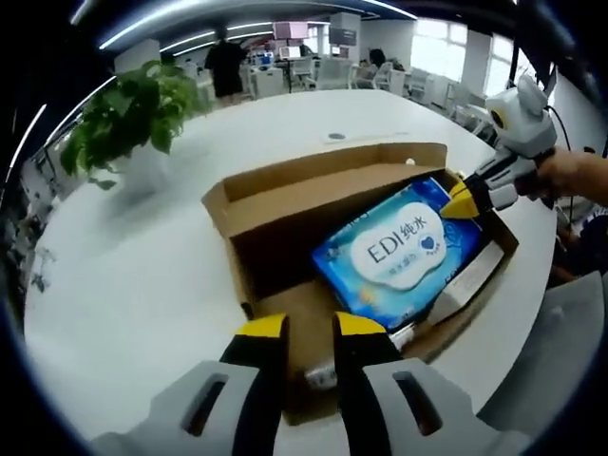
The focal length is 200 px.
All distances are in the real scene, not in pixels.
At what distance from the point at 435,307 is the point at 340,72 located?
9.169ft

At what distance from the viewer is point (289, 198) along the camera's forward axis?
0.23 meters

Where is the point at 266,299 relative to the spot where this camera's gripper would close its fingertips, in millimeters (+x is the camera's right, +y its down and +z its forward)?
(-48, 32, 87)

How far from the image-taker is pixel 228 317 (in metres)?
0.20

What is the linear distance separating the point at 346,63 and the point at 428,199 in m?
2.70

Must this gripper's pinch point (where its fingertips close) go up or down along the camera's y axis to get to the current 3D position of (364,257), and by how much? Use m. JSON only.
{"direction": "up", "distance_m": 0.021}

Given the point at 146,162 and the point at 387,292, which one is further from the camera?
the point at 146,162

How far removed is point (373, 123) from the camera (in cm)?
54.4

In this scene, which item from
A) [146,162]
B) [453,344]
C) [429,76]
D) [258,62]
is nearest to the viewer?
[453,344]

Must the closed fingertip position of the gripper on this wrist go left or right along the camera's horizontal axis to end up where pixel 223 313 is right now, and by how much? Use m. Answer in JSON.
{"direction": "left", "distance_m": 0.098}

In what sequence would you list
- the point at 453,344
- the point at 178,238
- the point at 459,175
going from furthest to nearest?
the point at 459,175 > the point at 178,238 > the point at 453,344

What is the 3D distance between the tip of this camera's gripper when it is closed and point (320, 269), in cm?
6.6

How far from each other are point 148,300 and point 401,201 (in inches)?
14.02

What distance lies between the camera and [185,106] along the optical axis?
328mm

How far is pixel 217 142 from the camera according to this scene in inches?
19.27

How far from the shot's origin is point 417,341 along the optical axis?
15.8cm

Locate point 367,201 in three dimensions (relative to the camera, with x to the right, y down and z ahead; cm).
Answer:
(5.9, -2.6, 20.6)

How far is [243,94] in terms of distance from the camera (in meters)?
2.29

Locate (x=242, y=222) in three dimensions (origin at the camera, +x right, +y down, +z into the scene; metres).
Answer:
(-0.066, -0.003, 0.186)

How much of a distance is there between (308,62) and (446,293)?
507.1cm

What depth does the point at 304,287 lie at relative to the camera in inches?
8.70

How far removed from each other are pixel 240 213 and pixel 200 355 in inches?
6.83

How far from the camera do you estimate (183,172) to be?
0.40 m

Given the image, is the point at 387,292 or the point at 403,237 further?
the point at 403,237

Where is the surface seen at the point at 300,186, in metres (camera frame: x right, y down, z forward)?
(-0.015, -0.056, 0.280)

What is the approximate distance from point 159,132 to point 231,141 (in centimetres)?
26.1

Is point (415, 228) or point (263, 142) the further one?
point (263, 142)
